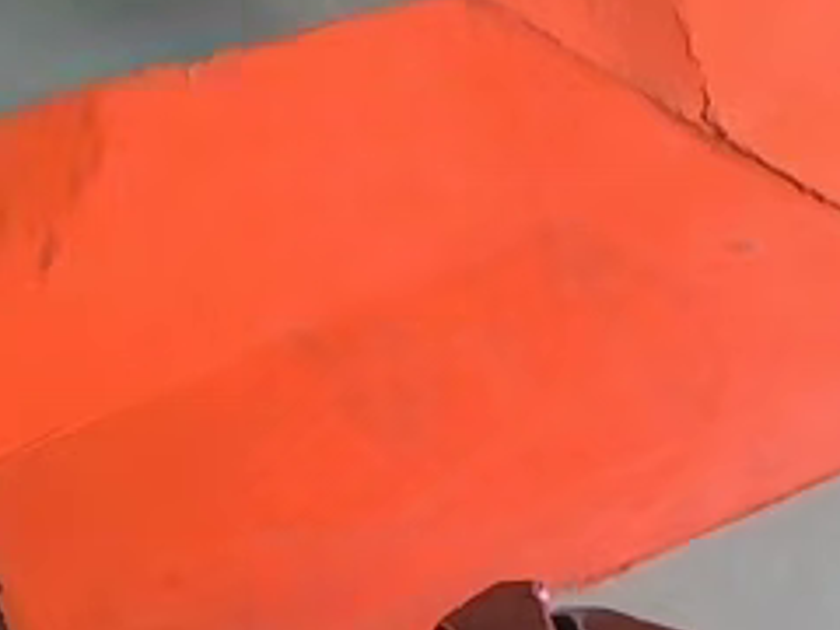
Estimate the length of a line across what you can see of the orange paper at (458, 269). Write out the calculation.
Actual size: about 7.2 cm
Opposite edges: (353, 22), (590, 580)
Apparent size = sqrt((590 - 353)^2 + (580 - 22)^2) = 606 px
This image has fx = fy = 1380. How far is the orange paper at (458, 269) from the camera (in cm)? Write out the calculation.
Distance = focal length * actual size / apparent size = 1380 * 7.2 / 606 = 16.4 cm
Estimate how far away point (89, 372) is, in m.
0.15
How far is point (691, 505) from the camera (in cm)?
16.6
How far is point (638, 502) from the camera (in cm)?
16.4
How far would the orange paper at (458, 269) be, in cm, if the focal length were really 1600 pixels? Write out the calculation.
Distance = focal length * actual size / apparent size = 1600 * 7.2 / 606 = 19.0 cm
